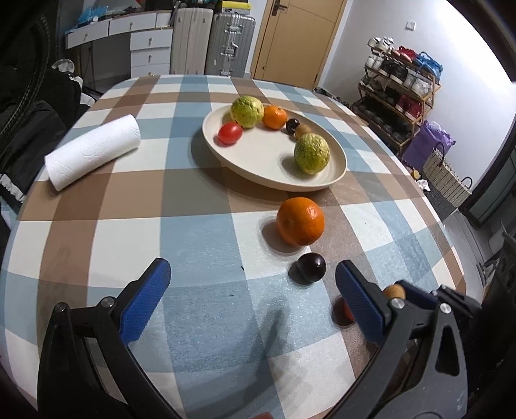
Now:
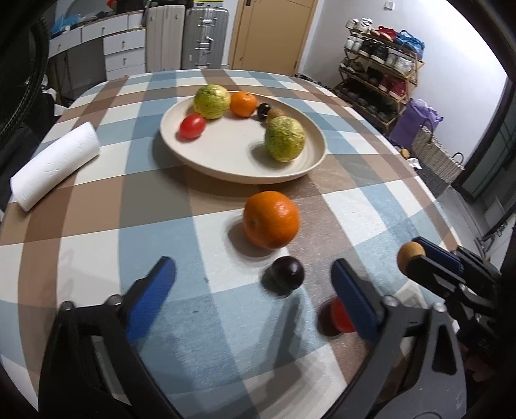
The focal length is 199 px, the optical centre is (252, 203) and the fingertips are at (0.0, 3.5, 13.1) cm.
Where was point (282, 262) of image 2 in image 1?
[308, 257]
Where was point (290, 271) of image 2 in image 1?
[315, 264]
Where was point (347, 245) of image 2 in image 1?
[359, 250]
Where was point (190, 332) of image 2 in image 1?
[224, 313]
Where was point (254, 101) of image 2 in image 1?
[285, 116]
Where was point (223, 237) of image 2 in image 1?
[258, 233]
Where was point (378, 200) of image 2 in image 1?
[388, 215]
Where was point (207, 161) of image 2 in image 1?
[244, 165]
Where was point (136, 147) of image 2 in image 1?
[175, 145]
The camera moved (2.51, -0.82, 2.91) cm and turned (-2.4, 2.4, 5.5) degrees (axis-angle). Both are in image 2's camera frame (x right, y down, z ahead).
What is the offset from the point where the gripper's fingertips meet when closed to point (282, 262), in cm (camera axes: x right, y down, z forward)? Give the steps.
Same point in image 1: (308, 257)
Lens distortion: too large to triangulate
Depth by eye ~ 14.5 cm
Right of the camera ~ 2.2 cm
Down from the camera ~ 4.5 cm
From the fingertips = (right, down, depth) - fingertips = (2.2, 4.5, 14.5) - (0.0, 3.5, 13.1) = (2.2, 1.0, 1.4) cm
Between the fingers? maybe
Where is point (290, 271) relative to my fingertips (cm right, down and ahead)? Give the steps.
Same point in image 1: (315, 264)
Lens distortion: small
Corrected for the turn = (315, 264) rotated by (2.4, -2.4, -5.5) degrees = (310, 249)
Shift in y = 249 - 271 = -22 px
Pixels from centre = 249 - 203 = 46 px
Depth = (focal length * move down - pixels from centre * move ahead) / shift = (199 * (-0.82) - 46 * 2.91) / (-22) = (-163.18 - 133.86) / (-22) = -297.04 / (-22) = 13.5 cm
Right of the camera ~ 2.7 cm
Down from the camera ~ 4.9 cm
From the fingertips = (right, down, depth) - fingertips = (2.7, 4.9, 13.5) - (0.0, 3.5, 13.1) = (2.7, 1.4, 0.4) cm
Between the fingers? maybe
